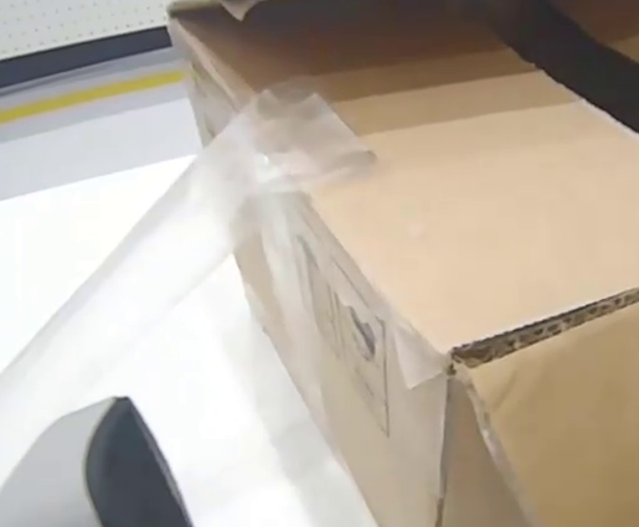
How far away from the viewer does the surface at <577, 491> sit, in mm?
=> Around 106 mm
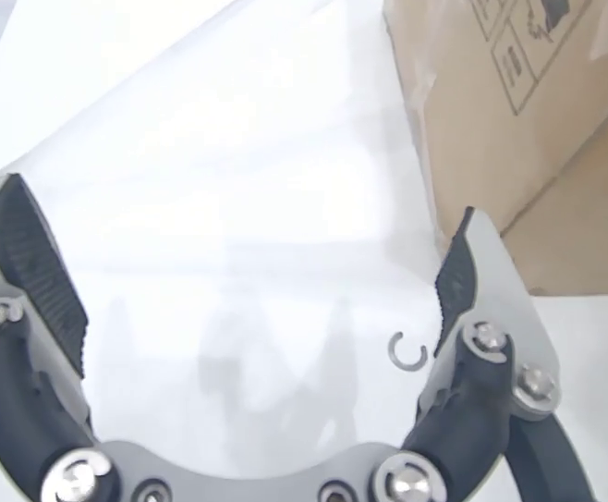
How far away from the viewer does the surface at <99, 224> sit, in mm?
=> Around 250 mm
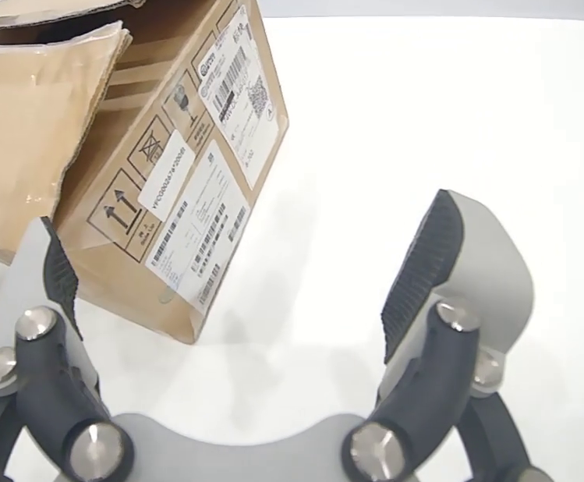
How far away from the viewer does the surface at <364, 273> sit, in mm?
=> Around 287 mm
